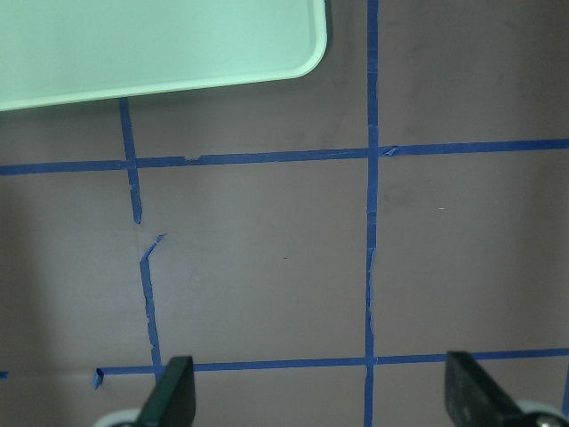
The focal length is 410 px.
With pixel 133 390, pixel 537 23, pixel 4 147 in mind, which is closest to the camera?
pixel 537 23

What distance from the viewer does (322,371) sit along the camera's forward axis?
1.570ft

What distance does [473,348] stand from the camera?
47.3 cm

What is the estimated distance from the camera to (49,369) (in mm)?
475

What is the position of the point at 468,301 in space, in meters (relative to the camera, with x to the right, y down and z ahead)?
(0.204, 0.096, 0.458)

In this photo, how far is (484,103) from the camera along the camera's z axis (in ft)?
1.32

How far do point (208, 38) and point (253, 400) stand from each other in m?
0.40

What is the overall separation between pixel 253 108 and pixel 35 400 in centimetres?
42.7

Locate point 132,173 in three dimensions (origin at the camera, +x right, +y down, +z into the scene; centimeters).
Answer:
(-15.5, -4.2, 41.9)

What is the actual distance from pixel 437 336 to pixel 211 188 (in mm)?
303

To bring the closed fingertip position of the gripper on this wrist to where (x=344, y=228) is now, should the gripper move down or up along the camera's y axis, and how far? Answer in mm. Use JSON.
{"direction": "up", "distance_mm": 44}

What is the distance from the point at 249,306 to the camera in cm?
45.7

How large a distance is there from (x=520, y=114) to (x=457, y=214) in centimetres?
11.5

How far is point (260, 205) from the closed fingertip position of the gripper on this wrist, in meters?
0.28

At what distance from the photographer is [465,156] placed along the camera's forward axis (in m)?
0.42

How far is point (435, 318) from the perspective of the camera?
1.518 feet

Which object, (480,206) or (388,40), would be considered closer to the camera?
(388,40)

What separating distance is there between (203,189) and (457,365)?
329 millimetres

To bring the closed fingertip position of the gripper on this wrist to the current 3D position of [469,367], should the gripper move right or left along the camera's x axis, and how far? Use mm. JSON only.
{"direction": "right", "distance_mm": 46}

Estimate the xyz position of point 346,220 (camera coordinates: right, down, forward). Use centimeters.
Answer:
(6.4, 0.5, 43.3)

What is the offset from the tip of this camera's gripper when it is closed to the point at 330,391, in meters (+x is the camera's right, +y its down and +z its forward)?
(0.040, 0.150, 0.325)

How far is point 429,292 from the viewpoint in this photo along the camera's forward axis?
1.491ft

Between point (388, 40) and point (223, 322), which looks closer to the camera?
point (388, 40)

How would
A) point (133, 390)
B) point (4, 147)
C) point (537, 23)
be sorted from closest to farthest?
point (537, 23)
point (4, 147)
point (133, 390)

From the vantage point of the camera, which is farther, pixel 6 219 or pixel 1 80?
pixel 6 219

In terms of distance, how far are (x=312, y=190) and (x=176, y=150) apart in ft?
0.47

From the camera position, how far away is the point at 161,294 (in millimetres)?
452
